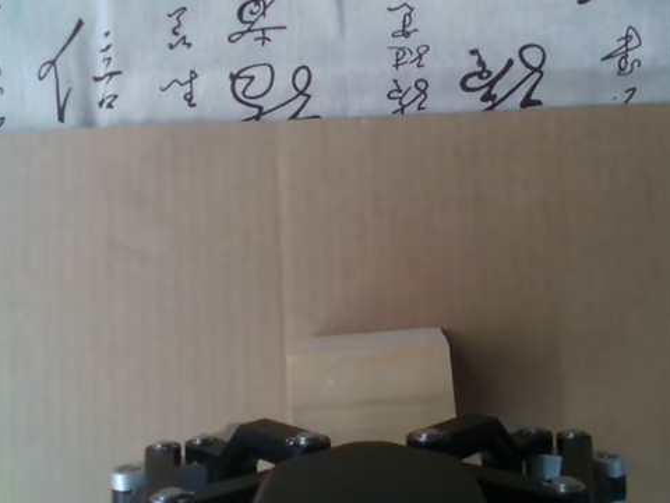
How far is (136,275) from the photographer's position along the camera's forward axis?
0.991ft

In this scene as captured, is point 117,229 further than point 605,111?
Yes

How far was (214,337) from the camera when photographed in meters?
0.297

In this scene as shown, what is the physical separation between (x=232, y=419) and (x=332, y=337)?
0.060 m

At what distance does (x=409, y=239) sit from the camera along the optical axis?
289mm

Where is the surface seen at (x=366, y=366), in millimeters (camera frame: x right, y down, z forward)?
(10, 38, 207)

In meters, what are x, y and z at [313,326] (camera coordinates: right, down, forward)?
(-0.010, 0.034, 0.292)

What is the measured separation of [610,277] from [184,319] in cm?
19.6

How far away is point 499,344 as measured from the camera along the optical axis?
282 mm

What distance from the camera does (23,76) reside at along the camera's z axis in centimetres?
31.7

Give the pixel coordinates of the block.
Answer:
(369,375)

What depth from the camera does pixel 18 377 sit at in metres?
0.306

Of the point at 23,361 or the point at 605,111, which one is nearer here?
the point at 605,111

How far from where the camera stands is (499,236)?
0.284 meters

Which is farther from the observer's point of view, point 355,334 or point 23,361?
point 23,361

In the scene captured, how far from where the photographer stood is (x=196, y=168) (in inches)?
11.90

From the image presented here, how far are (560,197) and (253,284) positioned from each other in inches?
5.79

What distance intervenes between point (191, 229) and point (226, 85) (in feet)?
0.231
